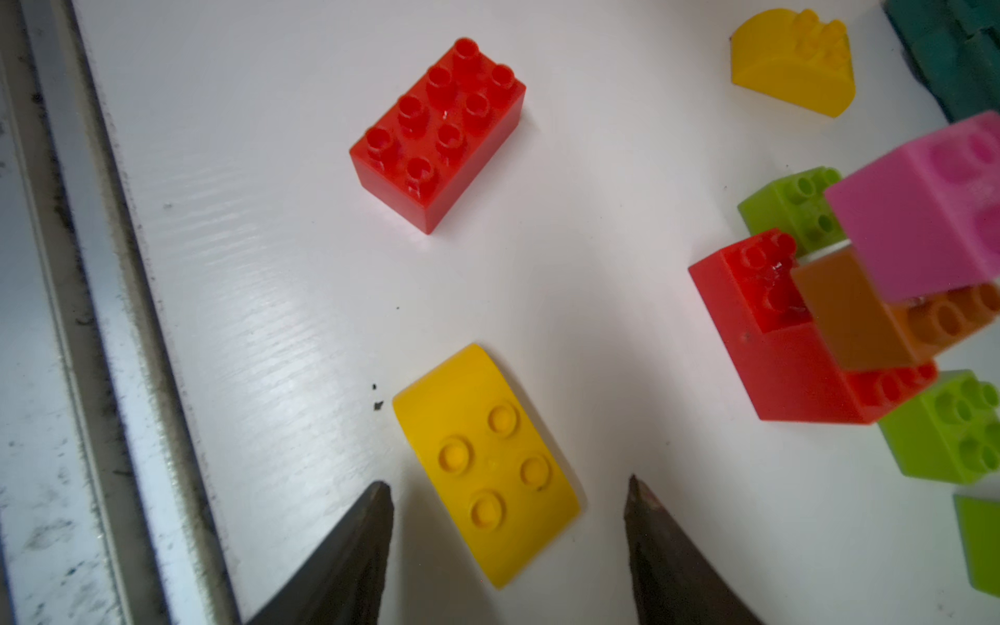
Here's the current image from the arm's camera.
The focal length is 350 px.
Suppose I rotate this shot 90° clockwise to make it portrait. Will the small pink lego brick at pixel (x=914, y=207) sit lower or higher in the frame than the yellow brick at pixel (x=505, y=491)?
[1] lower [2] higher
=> 1
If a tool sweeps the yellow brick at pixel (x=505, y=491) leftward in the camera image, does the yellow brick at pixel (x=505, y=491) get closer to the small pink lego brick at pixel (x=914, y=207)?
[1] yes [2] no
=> 2
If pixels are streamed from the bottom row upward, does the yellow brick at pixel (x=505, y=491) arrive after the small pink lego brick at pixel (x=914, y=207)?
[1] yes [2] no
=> 2
